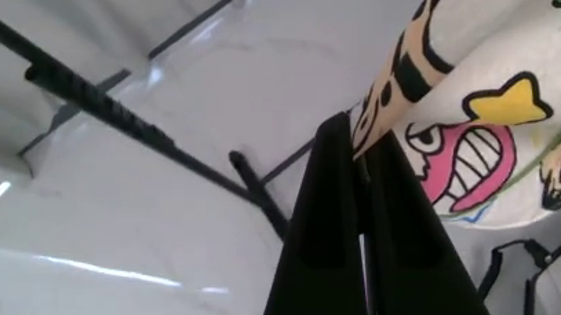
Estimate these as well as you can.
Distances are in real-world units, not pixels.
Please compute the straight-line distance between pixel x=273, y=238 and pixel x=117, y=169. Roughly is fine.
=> ~22 in
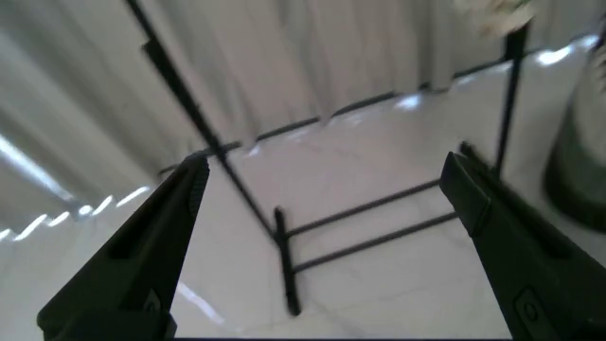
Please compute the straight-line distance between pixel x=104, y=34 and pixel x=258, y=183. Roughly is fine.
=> ~33 in
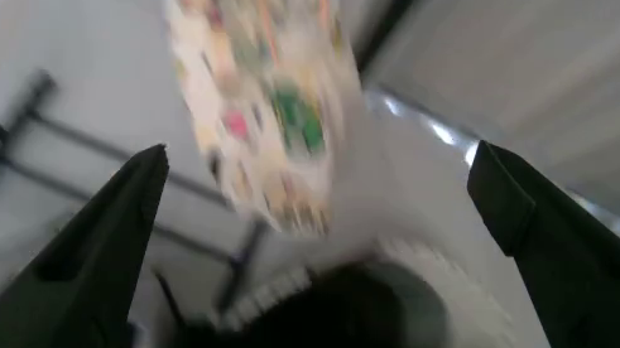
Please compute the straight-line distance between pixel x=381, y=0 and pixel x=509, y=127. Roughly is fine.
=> ~22 in
